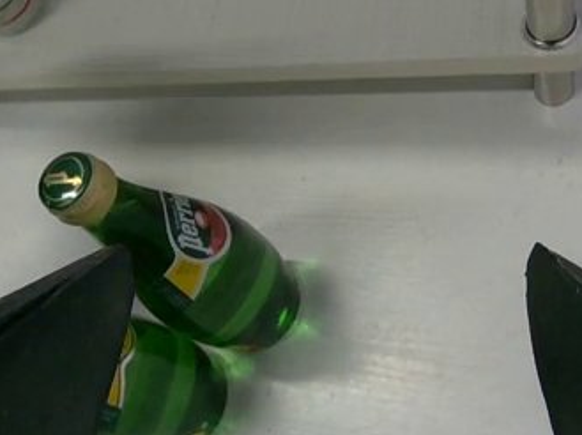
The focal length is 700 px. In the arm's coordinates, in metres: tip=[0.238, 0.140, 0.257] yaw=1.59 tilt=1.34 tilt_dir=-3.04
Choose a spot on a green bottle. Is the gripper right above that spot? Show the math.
Green bottle: pixel (213, 280)
Going straight down, the gripper lands at: (490, 412)
Gap right in the image ≈ -0.114 m
Gap up in the image ≈ 0.052 m
Image right, in the arm's axes = (cos(yaw), sin(yaw)) = (cos(1.59), sin(1.59)) = (-0.019, 1.000)
Image up, in the arm's axes = (-sin(yaw), cos(yaw)) = (-1.000, -0.019)
Move = gap right * image right + gap up * image up = -0.114 * (-0.019, 1.000) + 0.052 * (-1.000, -0.019) = (-0.050, -0.115) m
Target = tip + move = (0.238, 0.140) + (-0.050, -0.115) = (0.188, 0.025) m
Distance to move = sqrt((-0.050)^2 + (-0.115)^2) = 0.125 m
Lined up (within 0.02 m)? 0.125 >= 0.02, so no
